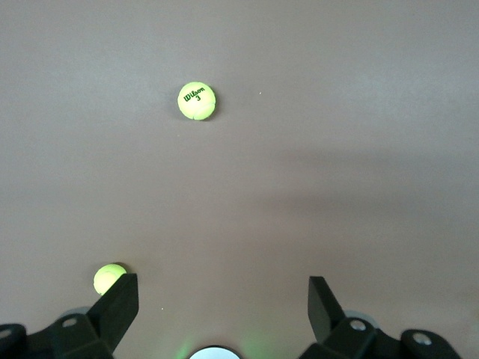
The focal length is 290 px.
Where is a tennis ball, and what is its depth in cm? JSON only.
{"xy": [197, 101], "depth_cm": 51.3}
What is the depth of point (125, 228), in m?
0.627
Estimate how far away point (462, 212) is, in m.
0.639
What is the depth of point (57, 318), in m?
0.671
